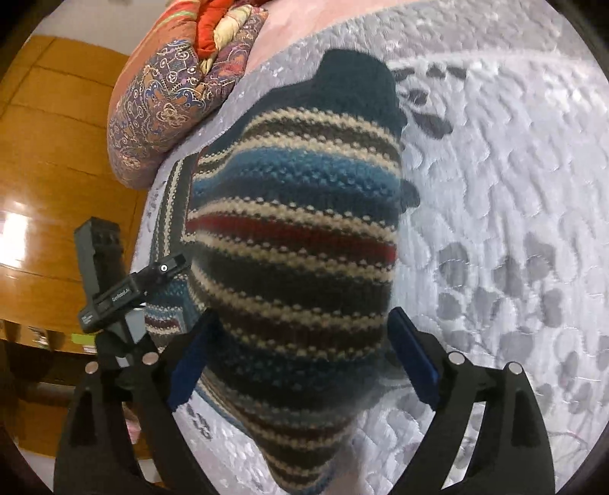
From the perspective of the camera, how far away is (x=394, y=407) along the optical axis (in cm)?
11.8

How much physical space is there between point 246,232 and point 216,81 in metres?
0.393

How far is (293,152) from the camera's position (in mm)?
101

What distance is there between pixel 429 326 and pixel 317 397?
7.6 cm

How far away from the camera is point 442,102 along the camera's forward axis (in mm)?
124

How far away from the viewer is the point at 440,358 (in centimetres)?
7.1

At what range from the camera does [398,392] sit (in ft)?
0.391

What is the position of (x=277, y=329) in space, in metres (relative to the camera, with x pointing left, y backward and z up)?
(0.011, -0.091, -0.032)

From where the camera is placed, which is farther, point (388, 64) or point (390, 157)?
point (388, 64)

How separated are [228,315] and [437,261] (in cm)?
11.6

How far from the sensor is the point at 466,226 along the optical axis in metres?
0.111

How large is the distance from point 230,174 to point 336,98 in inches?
2.76

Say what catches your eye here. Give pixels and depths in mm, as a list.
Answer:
- sweater (297,248): 95 mm

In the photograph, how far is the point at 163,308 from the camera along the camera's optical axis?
7.47 inches

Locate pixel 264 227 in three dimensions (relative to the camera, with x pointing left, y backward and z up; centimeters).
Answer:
(1.7, -9.9, 1.0)

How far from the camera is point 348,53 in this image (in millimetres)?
110

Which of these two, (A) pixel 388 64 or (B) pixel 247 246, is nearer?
(B) pixel 247 246
